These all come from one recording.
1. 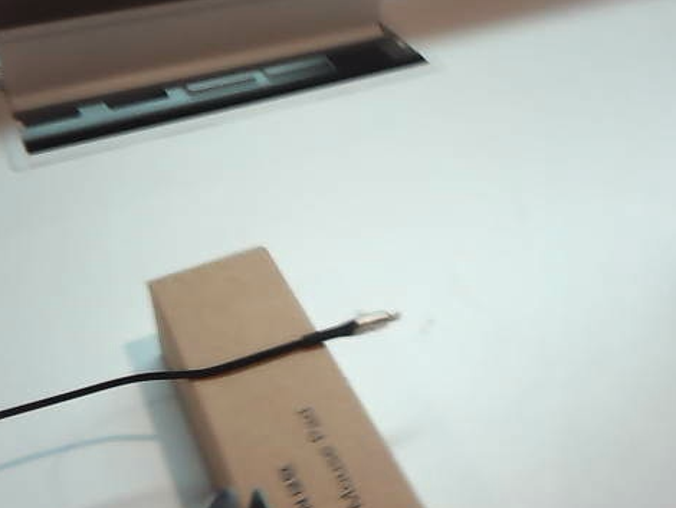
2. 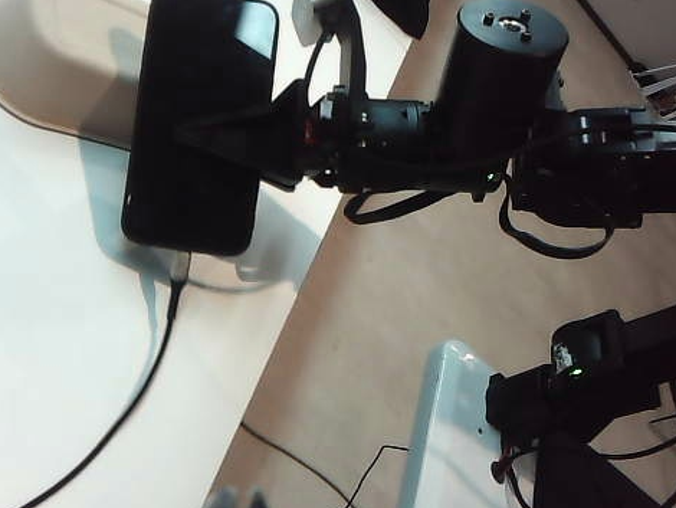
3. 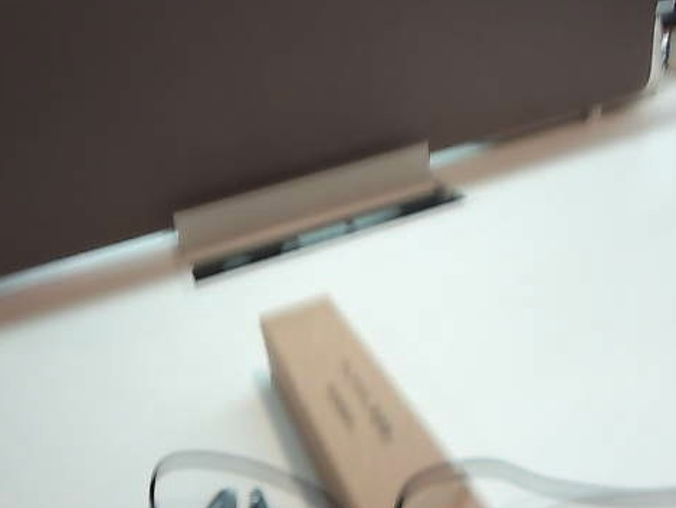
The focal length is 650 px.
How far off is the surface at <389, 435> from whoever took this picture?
42.2 centimetres.

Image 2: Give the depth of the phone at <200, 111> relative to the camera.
40.9 centimetres.

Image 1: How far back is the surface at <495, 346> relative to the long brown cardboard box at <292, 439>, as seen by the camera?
13.3 centimetres.

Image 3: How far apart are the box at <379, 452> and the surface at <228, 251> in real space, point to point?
48.8 centimetres.

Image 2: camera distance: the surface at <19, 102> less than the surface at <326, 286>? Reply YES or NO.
YES.

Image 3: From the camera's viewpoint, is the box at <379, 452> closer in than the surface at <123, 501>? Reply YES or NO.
YES.

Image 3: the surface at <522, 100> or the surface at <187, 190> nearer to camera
The surface at <187, 190>.

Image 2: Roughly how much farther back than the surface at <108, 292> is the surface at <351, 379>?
121.8 centimetres.

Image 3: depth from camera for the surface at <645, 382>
53.7 centimetres.

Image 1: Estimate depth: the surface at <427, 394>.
38.1 centimetres.

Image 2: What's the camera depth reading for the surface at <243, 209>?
42.9 centimetres.

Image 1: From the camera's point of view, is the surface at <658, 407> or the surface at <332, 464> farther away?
The surface at <658, 407>.

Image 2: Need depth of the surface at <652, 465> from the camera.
239.2 centimetres.

